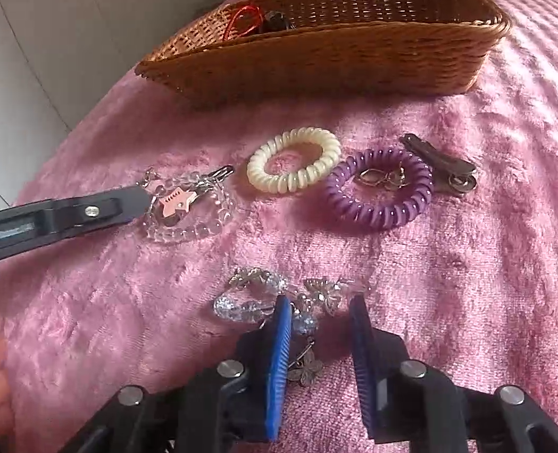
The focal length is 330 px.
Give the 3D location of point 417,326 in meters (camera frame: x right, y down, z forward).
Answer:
(0.052, 0.038, 0.113)

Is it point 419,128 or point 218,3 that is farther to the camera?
point 218,3

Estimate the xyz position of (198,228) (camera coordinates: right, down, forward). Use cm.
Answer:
(-4.5, 0.1, 18.0)

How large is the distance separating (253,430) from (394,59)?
202mm

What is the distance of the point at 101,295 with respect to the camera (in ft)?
0.561

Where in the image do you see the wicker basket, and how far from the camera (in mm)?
[323, 49], 180 mm

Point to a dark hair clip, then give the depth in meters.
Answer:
[440,168], 0.150 meters

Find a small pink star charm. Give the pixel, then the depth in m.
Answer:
(178, 204), 0.199 m

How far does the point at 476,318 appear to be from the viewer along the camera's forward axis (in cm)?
10.5

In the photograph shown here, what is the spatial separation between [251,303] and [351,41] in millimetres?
155

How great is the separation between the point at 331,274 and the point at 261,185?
69 millimetres

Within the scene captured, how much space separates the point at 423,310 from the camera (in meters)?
0.116

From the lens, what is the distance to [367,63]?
0.611 ft

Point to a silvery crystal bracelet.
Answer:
(265, 298)

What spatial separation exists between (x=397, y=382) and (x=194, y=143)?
0.718 ft

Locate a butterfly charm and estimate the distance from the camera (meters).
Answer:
[307,373], 0.114 meters

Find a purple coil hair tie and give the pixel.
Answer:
[379, 189]

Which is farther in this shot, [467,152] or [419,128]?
[419,128]

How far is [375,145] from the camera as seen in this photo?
180 mm

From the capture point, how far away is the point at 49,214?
11.8cm

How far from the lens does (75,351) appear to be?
5.95 inches

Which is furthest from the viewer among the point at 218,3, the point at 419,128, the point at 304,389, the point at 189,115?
the point at 218,3

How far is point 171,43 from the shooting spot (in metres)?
0.268
